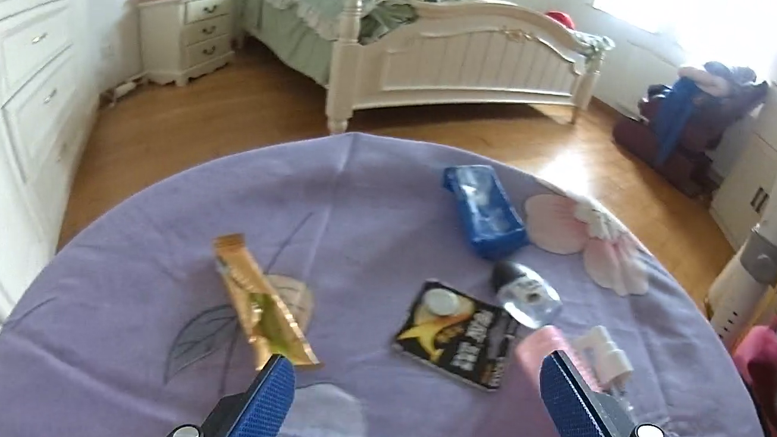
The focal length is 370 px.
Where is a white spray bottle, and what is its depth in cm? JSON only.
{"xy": [604, 355], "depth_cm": 19.6}
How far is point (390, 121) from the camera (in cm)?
166.7
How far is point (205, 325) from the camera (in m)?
0.179
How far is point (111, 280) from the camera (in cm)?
17.4
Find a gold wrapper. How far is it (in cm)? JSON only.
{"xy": [262, 305], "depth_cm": 18.6}
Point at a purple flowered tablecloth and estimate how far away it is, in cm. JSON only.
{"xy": [131, 299], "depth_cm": 17.3}
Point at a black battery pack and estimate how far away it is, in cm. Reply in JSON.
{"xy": [459, 340], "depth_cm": 20.5}
